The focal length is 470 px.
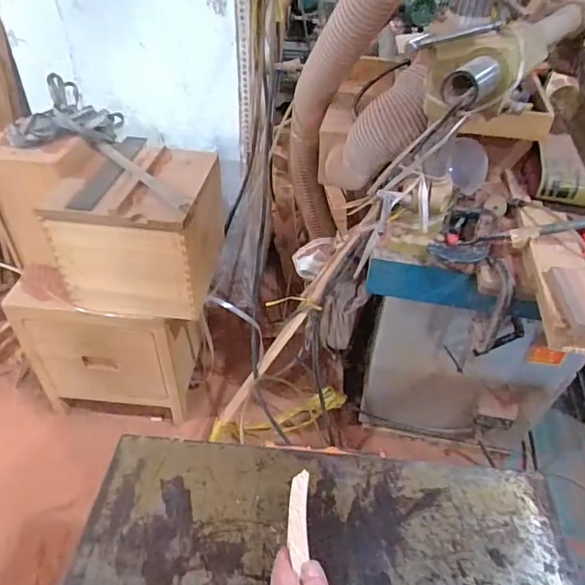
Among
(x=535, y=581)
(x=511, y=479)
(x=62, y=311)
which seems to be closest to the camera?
(x=535, y=581)

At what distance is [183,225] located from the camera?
1047 millimetres

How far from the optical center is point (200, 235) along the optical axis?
1206mm

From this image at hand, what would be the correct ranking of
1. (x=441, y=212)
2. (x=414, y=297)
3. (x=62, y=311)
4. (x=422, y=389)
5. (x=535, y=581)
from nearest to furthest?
(x=535, y=581)
(x=441, y=212)
(x=414, y=297)
(x=62, y=311)
(x=422, y=389)

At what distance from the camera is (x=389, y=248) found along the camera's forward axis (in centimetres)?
101.8

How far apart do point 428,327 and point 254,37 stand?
0.900 m

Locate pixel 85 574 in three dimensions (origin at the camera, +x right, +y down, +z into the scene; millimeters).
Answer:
(-259, 353, 592)

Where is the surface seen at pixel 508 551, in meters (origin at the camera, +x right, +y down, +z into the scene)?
(0.278, 0.334, 0.609)

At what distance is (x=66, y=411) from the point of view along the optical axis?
5.304 feet

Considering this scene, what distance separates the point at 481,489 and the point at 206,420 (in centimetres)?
112.1

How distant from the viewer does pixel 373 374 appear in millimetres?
1448

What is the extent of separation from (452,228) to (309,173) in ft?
2.060

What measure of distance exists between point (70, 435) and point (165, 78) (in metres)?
1.157

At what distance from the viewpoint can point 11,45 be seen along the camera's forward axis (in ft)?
4.238

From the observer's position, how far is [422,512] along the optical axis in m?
0.645

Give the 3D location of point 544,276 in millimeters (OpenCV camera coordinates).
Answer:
(457, -28, 858)

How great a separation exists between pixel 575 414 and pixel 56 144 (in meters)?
1.917

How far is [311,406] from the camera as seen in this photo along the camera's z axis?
1540 mm

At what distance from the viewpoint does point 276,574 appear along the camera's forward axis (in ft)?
1.702

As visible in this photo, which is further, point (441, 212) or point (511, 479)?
point (441, 212)

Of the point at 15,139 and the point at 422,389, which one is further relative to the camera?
the point at 422,389

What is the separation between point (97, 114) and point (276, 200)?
0.998m

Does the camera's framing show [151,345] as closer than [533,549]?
No
